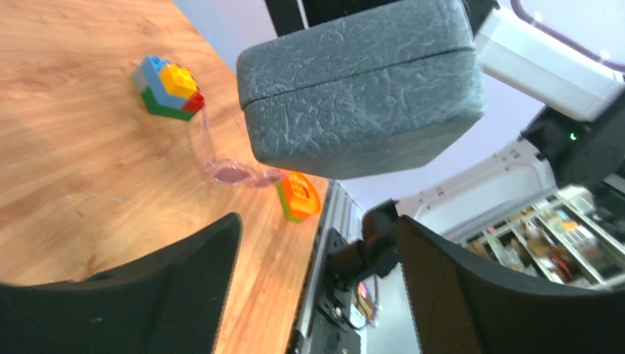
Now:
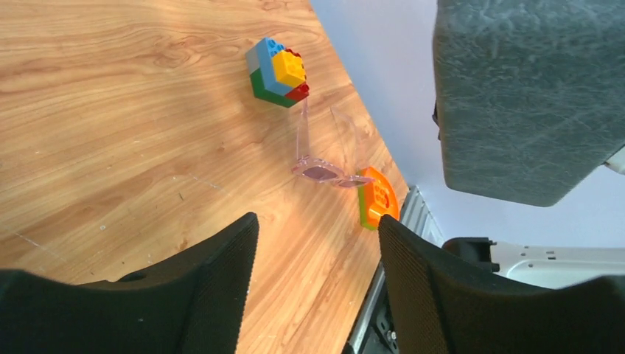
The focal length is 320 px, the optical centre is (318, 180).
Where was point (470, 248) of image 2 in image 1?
[382, 215]
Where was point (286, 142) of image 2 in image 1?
[191, 152]
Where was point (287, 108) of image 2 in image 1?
[187, 121]
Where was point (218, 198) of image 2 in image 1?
[124, 210]
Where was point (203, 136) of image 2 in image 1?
[95, 154]
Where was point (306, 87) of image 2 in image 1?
[200, 97]
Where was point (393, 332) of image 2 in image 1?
[337, 309]
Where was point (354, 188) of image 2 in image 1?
[272, 186]
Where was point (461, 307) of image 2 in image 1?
on the gripper
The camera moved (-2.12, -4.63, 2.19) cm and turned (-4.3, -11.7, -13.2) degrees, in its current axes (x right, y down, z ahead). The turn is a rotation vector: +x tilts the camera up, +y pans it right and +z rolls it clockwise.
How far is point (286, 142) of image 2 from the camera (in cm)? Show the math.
Same point in image 1: (191, 152)
Lens distortion: small
With the camera's turn undone = (191, 152) rotated by (4.3, 11.7, 13.2) degrees = (272, 110)
Shift in y = 110 - 142 = -32 px
Pixels from centre = 110 - 180 = -70 px
Depth = (focal length · move down - pixels from centre · move ahead) / shift = (320 · (-4.63) - (-70) · 2.19) / (-32) = (-1481.6 - (-153.3)) / (-32) = -1328.3 / (-32) = 41.5 cm
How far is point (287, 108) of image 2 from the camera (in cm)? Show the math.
Same point in image 1: (187, 121)
Lens distortion: small
With the camera's turn undone = (187, 121) rotated by (4.3, 11.7, 13.2) degrees = (275, 80)
Shift in y = 80 - 108 = -28 px
Pixels from centre = 80 - 180 = -100 px
Depth = (focal length · move down - pixels from centre · move ahead) / shift = (320 · (-4.63) - (-100) · 2.19) / (-28) = (-1481.6 - (-219)) / (-28) = -1262.6 / (-28) = 45.1 cm
